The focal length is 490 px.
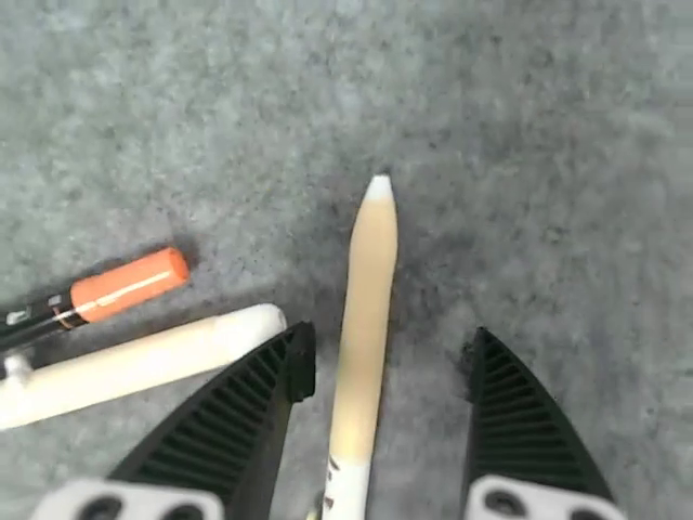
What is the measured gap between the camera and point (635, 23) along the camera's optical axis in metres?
0.12

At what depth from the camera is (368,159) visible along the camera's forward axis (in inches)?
4.83

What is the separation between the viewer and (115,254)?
12.5cm

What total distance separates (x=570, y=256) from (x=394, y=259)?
44 millimetres

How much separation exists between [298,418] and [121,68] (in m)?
0.10

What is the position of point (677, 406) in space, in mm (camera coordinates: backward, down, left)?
(-126, 38, -83)

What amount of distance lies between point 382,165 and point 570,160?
0.05 m

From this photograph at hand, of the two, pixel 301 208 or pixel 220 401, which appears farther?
pixel 301 208

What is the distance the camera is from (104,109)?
12.2cm

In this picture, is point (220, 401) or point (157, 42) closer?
point (220, 401)

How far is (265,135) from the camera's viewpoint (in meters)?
0.12

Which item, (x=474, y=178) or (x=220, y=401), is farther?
(x=474, y=178)

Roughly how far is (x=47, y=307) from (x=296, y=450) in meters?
0.07

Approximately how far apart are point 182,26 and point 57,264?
0.07 meters

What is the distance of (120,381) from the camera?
121 mm

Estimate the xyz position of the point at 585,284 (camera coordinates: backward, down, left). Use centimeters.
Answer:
(-12.5, 0.6, -5.8)

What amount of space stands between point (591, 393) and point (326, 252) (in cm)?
7.7

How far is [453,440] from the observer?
5.03 inches

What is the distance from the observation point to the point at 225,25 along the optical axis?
120 millimetres

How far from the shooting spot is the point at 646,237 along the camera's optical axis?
12.3 centimetres

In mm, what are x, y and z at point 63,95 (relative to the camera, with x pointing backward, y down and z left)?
(-122, -41, 73)
